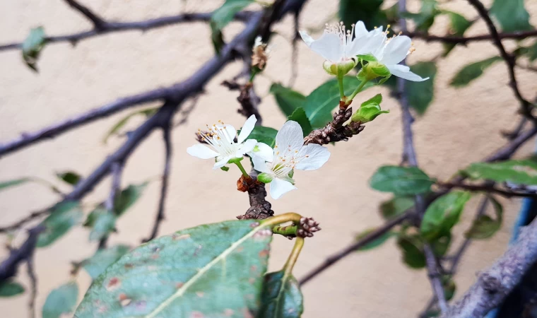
**Question:** What's your best estimate of how long the branch @ (163, 182) is? (in mm) Roughly is fine.
**Answer:** 60 mm

**Question:** What is the true 3D distance from the white flower petal @ (405, 73) to the small green leaflet @ (328, 99)? (in mm) Roughly is fine.
**Answer:** 35 mm

**Question:** How far is the white flower petal @ (405, 73) from me, looking through this camera? (in mm) Roughly is fine.
**Answer:** 93 mm

